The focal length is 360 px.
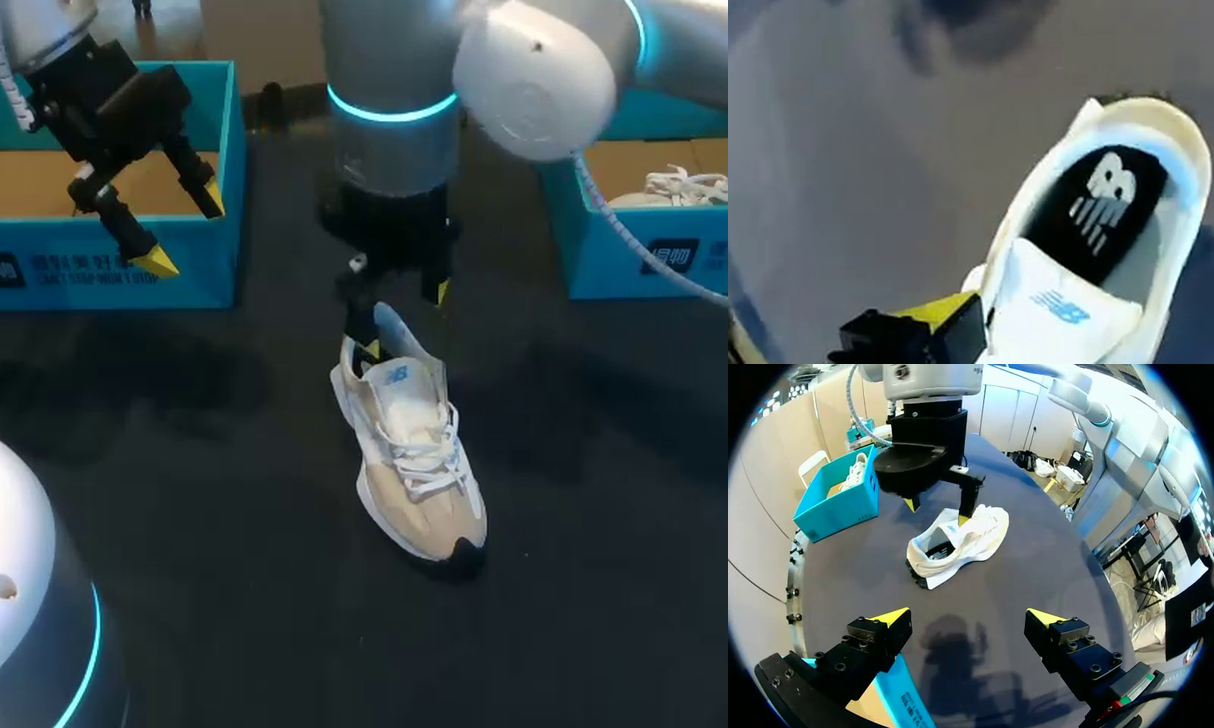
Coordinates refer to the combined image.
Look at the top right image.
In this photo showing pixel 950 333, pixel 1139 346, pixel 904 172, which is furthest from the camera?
pixel 904 172

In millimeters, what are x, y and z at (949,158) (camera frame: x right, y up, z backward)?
(-17, 17, -277)

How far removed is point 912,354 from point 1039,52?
8.84 inches

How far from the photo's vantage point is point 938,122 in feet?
0.913

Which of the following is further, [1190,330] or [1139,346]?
[1190,330]

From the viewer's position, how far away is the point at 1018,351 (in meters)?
0.166

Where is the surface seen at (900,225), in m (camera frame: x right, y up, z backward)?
(-0.060, -0.035, -0.298)

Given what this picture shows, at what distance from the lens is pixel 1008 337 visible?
166mm

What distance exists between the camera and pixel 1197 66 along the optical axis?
20.5cm

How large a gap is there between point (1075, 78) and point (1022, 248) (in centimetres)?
14.0

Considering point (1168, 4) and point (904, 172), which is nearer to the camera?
point (1168, 4)

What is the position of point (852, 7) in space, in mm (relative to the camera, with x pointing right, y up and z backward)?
(-127, 156, -308)

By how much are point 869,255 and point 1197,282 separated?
270 millimetres

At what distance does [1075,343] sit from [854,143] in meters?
0.244

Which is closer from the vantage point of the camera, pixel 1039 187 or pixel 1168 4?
pixel 1039 187

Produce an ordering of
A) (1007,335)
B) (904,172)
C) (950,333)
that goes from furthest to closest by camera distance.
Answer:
(904,172) > (1007,335) > (950,333)

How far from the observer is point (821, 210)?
1.089ft

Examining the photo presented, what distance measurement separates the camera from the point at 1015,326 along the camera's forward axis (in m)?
0.162

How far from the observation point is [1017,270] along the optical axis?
157 mm

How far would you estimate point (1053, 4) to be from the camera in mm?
240

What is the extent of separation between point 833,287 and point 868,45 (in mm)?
223

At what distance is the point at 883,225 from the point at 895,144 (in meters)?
0.067

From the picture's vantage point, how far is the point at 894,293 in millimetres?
307
